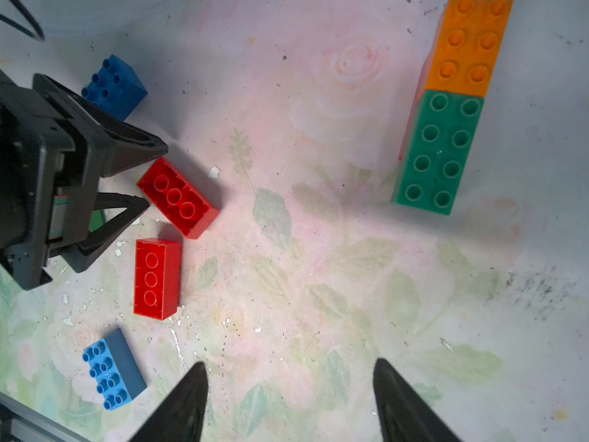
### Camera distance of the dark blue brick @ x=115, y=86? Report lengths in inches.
8.5in

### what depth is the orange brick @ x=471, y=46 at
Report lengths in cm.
14.7cm

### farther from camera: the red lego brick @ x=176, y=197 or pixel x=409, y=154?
The red lego brick @ x=176, y=197

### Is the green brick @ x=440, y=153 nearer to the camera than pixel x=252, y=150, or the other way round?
The green brick @ x=440, y=153

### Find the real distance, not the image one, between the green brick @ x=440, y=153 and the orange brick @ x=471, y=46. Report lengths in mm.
56mm

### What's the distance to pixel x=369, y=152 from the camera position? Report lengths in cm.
19.7cm

